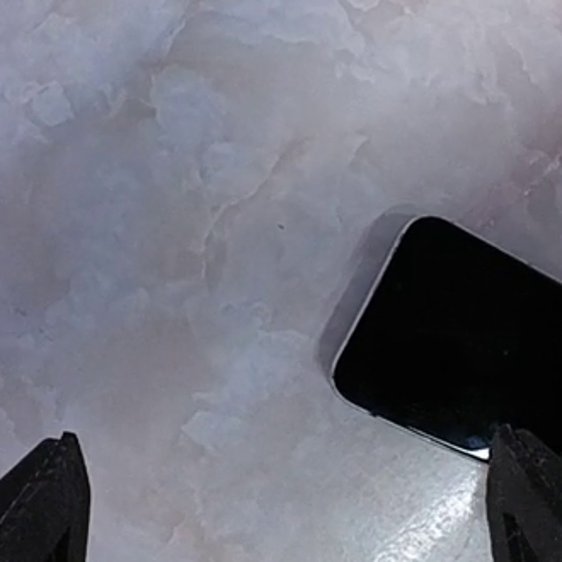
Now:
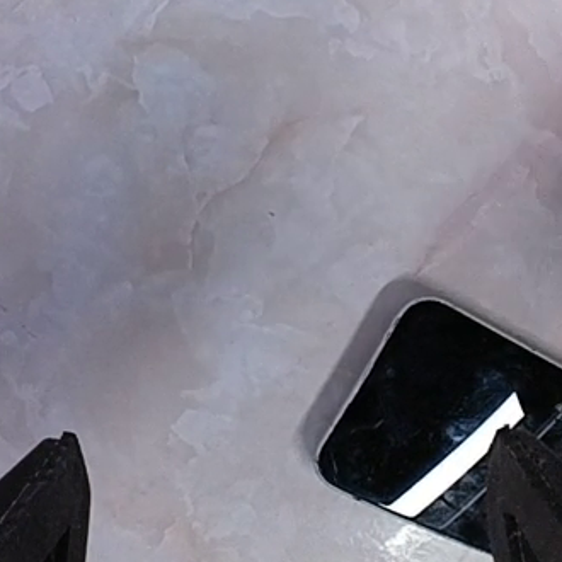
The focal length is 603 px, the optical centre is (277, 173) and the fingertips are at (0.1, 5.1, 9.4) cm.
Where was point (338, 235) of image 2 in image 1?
[343, 247]
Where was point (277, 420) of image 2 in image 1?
[283, 421]
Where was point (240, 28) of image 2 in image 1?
[252, 51]
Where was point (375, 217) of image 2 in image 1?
[378, 230]
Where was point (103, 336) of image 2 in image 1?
[118, 341]
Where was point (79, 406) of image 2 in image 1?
[93, 407]
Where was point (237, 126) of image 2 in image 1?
[249, 144]
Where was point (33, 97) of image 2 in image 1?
[54, 113]
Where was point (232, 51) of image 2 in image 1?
[244, 74]
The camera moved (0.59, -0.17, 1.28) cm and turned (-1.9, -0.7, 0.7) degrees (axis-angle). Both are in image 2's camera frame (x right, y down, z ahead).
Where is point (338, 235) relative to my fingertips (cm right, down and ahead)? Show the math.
In image 1: (343, 247)
Lens distortion: too large to triangulate
Depth by eye ≈ 19.4 cm
Right of the camera = (x − centre x) × depth / focal length = (338 − 277) × 19.4 / 603 = 2.0 cm
Down from the camera = (y − centre y) × depth / focal length = (235 − 173) × 19.4 / 603 = 2.0 cm
From the fingertips = (right, down, depth) − fingertips = (2.0, 2.0, 19.4) − (0.1, 5.1, 9.4) = (1.9, -3.1, 10.0) cm
Would closing now pinch that exact spot? no
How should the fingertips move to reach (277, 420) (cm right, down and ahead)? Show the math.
In image 1: (283, 421)
Lens distortion: large, but it mostly cancels out here
Corrected for the turn = (283, 421) rotated by (1.9, 0.7, -0.7) degrees = (293, 398)
Disparity in y = 398 − 420 = -22 px
Pixels from centre = 398 − 173 = 225 px
Depth = (focal length × move down − pixels from centre × move ahead) / disparity = (603 × (-0.17) − 225 × 1.28) / (-22) = (-102.51 − 288) / (-22) = -390.51 / (-22) = 17.8 cm
Right of the camera ≈ 0.0 cm
Down from the camera ≈ 7.7 cm
From the fingertips = (right, down, depth) − fingertips = (0.0, 7.7, 17.8) − (0.1, 5.1, 9.4) = (-0.1, 2.6, 8.4) cm
Would closing now pinch that exact spot? no
